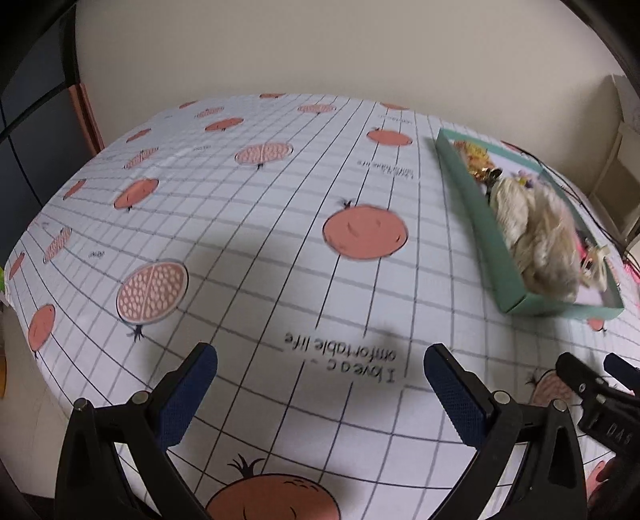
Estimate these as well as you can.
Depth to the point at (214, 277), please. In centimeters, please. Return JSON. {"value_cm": 16.7}
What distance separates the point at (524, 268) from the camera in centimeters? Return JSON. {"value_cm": 15.0}
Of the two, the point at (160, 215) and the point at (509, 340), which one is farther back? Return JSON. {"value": "point at (160, 215)"}
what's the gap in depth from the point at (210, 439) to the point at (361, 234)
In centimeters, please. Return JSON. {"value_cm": 8.8}
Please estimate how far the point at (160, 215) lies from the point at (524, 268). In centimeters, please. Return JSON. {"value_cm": 34.3}
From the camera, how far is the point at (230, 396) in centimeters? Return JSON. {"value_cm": 12.0}
